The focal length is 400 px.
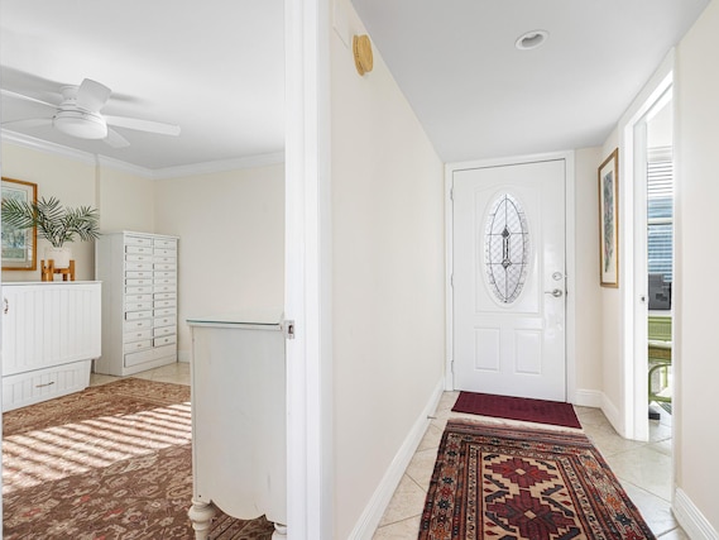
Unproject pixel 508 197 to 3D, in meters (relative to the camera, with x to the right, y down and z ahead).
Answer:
(1.34, -0.65, 3.59)

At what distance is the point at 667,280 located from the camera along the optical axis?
3782 mm

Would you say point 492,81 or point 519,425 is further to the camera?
point 519,425

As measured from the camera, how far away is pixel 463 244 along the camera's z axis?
373 centimetres

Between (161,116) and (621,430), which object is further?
(161,116)

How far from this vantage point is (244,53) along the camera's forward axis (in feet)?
7.69

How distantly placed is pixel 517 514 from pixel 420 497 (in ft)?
1.47

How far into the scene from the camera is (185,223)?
4840 millimetres

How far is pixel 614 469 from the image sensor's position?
224cm

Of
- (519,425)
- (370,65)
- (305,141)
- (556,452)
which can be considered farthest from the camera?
(519,425)

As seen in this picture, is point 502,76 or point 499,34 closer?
point 499,34

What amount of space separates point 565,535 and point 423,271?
1687mm

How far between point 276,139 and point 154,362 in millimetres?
2926

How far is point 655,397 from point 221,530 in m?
3.11

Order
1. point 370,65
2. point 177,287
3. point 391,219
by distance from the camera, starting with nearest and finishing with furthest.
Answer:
1. point 370,65
2. point 391,219
3. point 177,287

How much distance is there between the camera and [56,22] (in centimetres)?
202

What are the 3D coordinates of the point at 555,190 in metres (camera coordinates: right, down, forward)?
(1.69, -0.69, 3.44)

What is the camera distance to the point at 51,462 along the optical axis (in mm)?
2307

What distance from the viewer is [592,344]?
3.33m

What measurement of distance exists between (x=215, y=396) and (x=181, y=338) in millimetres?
3825

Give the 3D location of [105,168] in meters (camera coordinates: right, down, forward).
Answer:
(-2.89, -1.15, 4.44)

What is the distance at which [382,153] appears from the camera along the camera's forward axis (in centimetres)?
192

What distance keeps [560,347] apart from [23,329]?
4.60m
